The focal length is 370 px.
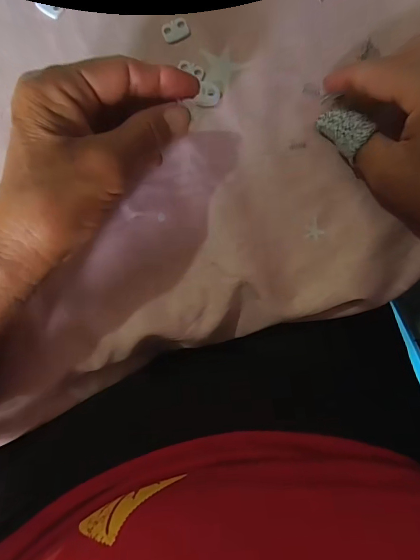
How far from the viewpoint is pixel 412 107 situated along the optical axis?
0.200 meters

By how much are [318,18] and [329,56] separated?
0.094ft

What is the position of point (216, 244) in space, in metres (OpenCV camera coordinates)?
(0.005, -0.023, 0.244)

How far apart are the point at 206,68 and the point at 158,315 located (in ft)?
0.568

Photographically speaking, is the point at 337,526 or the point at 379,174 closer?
the point at 337,526

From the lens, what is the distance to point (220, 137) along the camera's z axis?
10.00 inches

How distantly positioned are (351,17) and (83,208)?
0.786 ft

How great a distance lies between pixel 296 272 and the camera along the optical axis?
9.75 inches

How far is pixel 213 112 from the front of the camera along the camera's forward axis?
254 mm

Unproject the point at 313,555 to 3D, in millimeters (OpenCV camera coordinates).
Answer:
(40, 105, 142)

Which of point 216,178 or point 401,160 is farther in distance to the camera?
point 216,178

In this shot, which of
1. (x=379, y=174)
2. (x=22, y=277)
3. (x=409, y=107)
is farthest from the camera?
(x=379, y=174)

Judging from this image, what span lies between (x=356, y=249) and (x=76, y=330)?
0.191 meters

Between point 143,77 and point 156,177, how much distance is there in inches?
2.68

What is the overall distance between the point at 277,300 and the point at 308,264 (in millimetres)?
32

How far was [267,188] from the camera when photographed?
25.3cm

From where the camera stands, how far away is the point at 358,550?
14.4 cm

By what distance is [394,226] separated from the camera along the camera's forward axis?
25.0 centimetres

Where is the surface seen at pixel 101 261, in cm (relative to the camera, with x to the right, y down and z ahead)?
(-7.1, -1.2, 24.2)

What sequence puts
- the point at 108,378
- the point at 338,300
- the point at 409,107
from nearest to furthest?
the point at 409,107, the point at 338,300, the point at 108,378

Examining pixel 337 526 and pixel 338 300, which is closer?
pixel 337 526

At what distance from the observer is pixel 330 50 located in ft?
0.863

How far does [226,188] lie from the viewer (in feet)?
0.813
